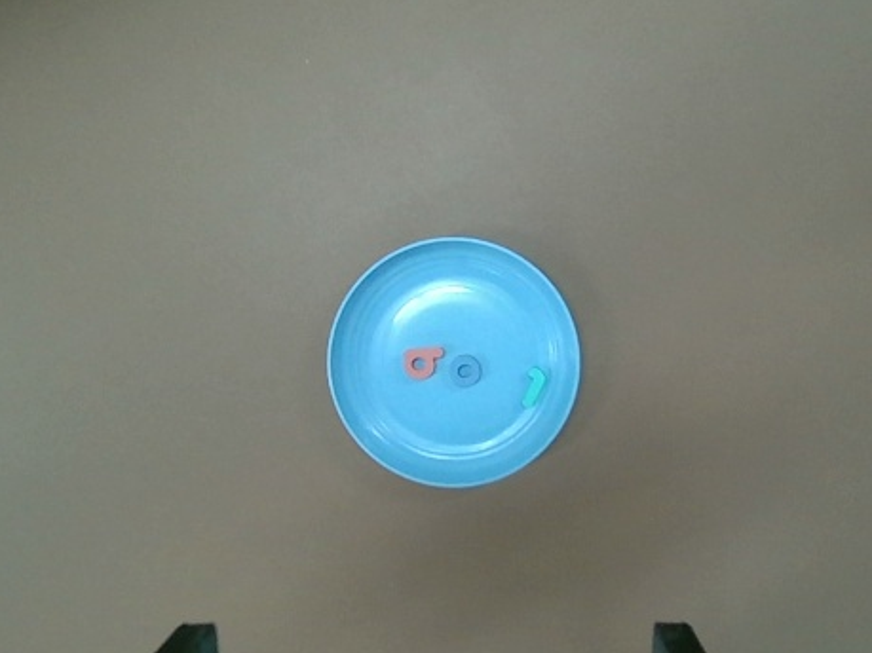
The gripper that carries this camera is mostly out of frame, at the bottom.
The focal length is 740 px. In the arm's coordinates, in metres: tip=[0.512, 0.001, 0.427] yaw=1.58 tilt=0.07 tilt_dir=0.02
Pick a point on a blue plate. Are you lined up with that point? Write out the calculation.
Blue plate: pixel (454, 344)
Going straight down, the gripper lands at: (471, 353)
Error right in the picture ~ -0.013 m
Error up in the picture ~ 0.008 m
Picture right, in the arm's axes = (cos(yaw), sin(yaw)) = (cos(1.58), sin(1.58)) = (-0.009, 1.000)
Picture up, in the arm's axes = (-sin(yaw), cos(yaw)) = (-1.000, -0.009)
Move = error right * picture right + error up * picture up = -0.013 * (-0.009, 1.000) + 0.008 * (-1.000, -0.009) = (-0.008, -0.013) m
New position = tip + move = (0.512, 0.001) + (-0.008, -0.013) = (0.504, -0.012) m
Length of the move = sqrt((-0.008)**2 + (-0.013)**2) = 0.015 m
Lined up (within 0.02 m)? 0.015 < 0.02, so yes
